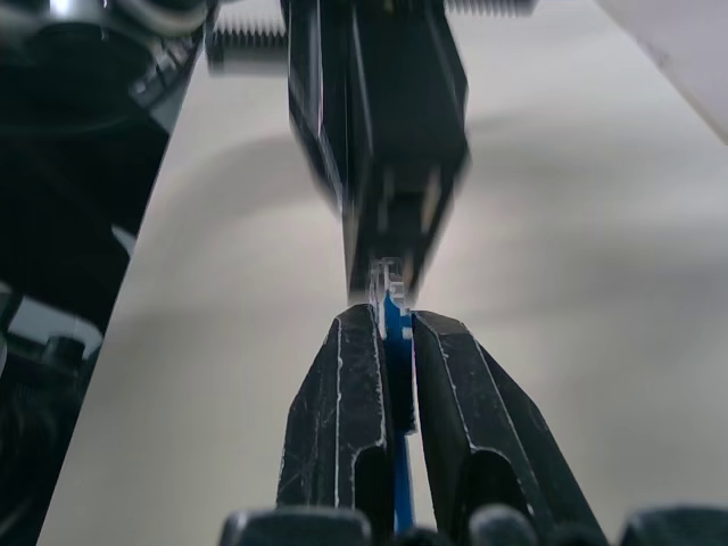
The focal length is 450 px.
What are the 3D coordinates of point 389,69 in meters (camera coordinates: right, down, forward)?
(0.006, -0.041, 0.090)

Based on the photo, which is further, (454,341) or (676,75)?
(676,75)

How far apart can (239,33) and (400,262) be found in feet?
0.29

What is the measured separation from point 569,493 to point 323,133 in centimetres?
8.0

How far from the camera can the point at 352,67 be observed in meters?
0.09

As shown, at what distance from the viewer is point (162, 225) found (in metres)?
0.32

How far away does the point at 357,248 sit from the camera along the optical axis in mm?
108

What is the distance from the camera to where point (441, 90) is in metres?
0.09

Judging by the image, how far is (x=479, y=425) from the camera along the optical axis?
0.06m

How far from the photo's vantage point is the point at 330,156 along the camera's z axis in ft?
0.33

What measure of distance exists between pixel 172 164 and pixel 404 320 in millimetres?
328

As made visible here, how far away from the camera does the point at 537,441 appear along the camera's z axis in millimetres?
61

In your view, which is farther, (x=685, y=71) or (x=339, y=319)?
(x=685, y=71)

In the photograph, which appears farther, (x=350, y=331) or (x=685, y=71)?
(x=685, y=71)

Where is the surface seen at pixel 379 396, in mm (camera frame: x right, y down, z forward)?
(3, 18, 64)

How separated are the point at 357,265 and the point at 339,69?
0.05m

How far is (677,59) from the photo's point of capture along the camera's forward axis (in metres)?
0.30
